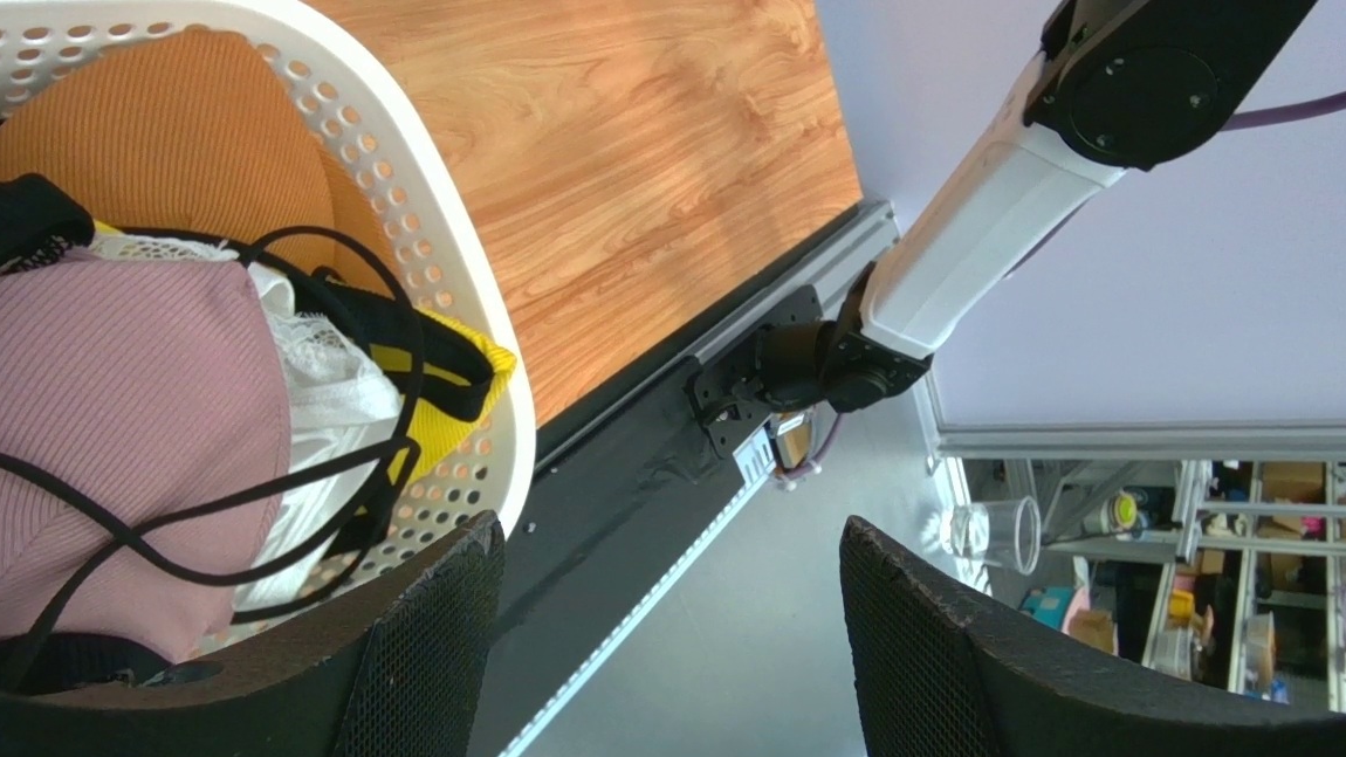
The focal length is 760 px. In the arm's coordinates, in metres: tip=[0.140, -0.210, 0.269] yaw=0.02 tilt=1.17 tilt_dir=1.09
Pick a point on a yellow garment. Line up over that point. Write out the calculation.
Yellow garment: pixel (459, 359)
Going straight down, the gripper lands at: (299, 501)
Offset right in the image ≈ 0.053 m
Offset up in the image ≈ 0.056 m
Image right, in the arm's axes = (cos(yaw), sin(yaw)) = (cos(0.02), sin(0.02)) = (1.000, 0.020)
Image up, in the arm's axes = (-sin(yaw), cos(yaw)) = (-0.020, 1.000)
Move = offset right × image right + offset up × image up = 0.053 × (1.000, 0.020) + 0.056 × (-0.020, 1.000) = (0.052, 0.057) m
Target = tip + move = (0.140, -0.210) + (0.052, 0.057) = (0.192, -0.153) m
Length of the move = √(0.052² + 0.057²) = 0.077 m
Lined up already (within 0.02 m)? 0.077 ≥ 0.02, so no
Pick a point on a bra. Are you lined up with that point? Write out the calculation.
Bra: pixel (89, 439)
Going straight down, the gripper lands at: (299, 501)
Offset right in the image ≈ -0.067 m
Offset up in the image ≈ 0.018 m
Image right, in the arm's axes = (cos(yaw), sin(yaw)) = (cos(0.02), sin(0.02)) = (1.000, 0.020)
Image up, in the arm's axes = (-sin(yaw), cos(yaw)) = (-0.020, 1.000)
Move = offset right × image right + offset up × image up = -0.067 × (1.000, 0.020) + 0.018 × (-0.020, 1.000) = (-0.067, 0.017) m
Target = tip + move = (0.140, -0.210) + (-0.067, 0.017) = (0.073, -0.193) m
Length of the move = √((-0.067)² + 0.017²) = 0.069 m
Lined up (within 0.02 m)? 0.069 ≥ 0.02, so no
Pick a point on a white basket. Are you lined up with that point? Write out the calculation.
White basket: pixel (441, 227)
Going straight down, the gripper lands at: (299, 501)
Offset right in the image ≈ 0.055 m
Offset up in the image ≈ 0.114 m
Image right, in the arm's axes = (cos(yaw), sin(yaw)) = (cos(0.02), sin(0.02)) = (1.000, 0.020)
Image up, in the arm's axes = (-sin(yaw), cos(yaw)) = (-0.020, 1.000)
Move = offset right × image right + offset up × image up = 0.055 × (1.000, 0.020) + 0.114 × (-0.020, 1.000) = (0.053, 0.115) m
Target = tip + move = (0.140, -0.210) + (0.053, 0.115) = (0.193, -0.095) m
Length of the move = √(0.053² + 0.115²) = 0.127 m
Lined up (within 0.02 m)? 0.127 ≥ 0.02, so no
